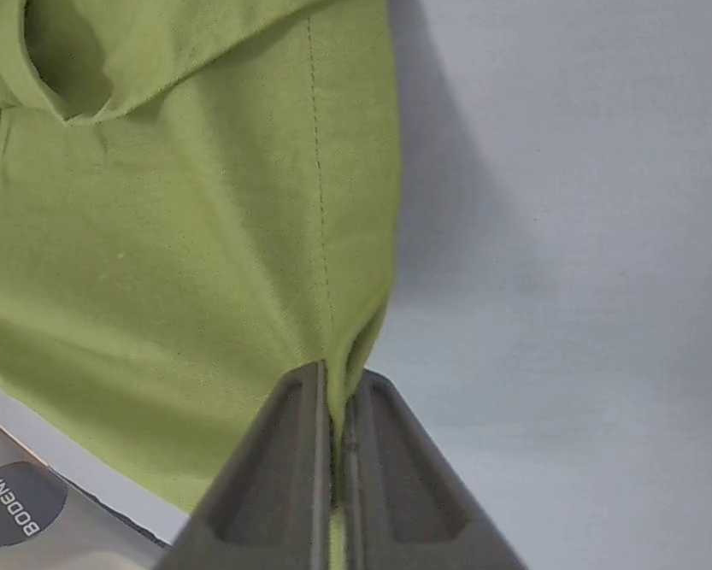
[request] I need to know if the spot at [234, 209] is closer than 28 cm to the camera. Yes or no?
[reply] Yes
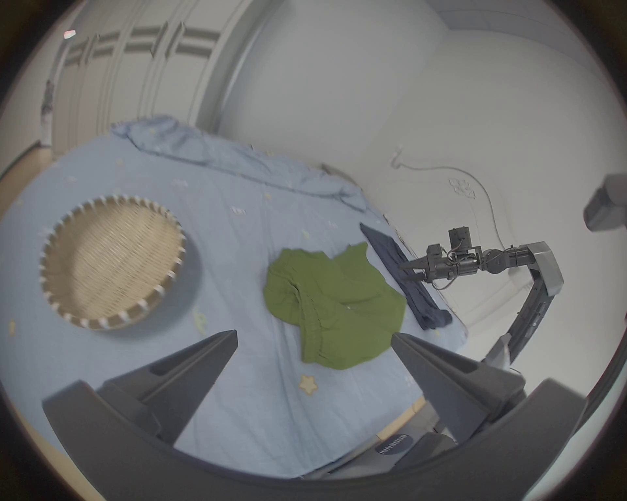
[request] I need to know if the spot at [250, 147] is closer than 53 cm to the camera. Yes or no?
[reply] No
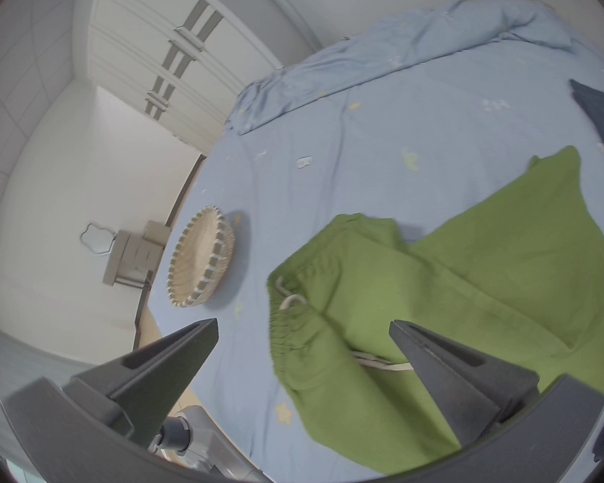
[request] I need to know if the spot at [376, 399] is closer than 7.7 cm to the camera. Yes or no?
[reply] No
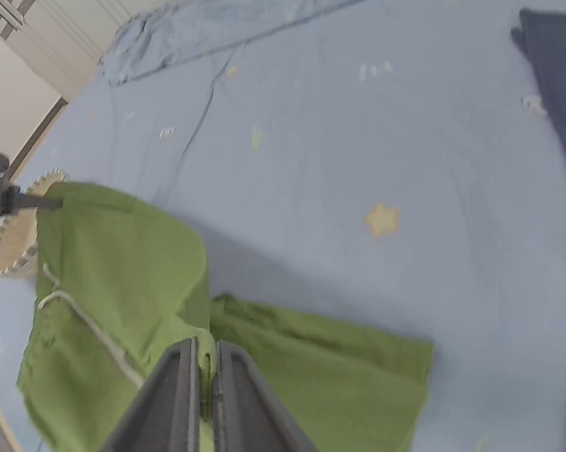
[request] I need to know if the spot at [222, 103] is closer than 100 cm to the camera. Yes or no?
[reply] Yes
